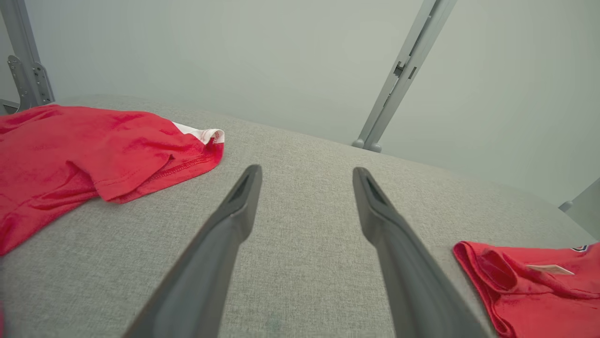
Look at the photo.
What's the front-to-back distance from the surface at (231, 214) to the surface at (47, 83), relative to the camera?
Looks like 54.6 centimeters.
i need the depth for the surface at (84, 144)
Roughly 21.8 centimeters.
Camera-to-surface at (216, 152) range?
That's 28.0 centimeters.
